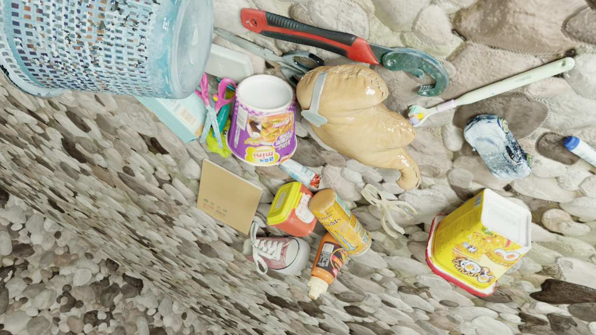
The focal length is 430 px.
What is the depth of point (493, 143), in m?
0.512
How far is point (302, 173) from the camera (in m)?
0.757
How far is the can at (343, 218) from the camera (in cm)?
81.3
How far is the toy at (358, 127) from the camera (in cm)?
57.0
